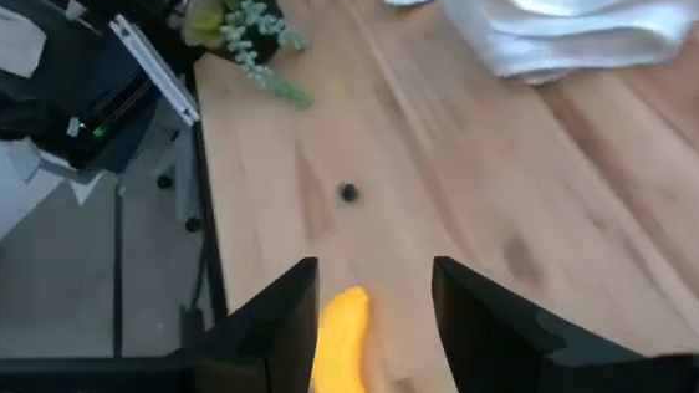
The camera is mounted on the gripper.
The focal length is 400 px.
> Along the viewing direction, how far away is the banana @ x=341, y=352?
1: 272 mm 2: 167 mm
1
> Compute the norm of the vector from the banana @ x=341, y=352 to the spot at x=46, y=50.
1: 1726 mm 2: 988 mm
1
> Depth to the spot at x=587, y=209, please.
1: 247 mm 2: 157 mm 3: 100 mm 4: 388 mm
1
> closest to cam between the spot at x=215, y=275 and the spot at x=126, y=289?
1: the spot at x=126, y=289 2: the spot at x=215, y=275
2
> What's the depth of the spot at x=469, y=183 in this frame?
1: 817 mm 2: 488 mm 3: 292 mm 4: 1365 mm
3
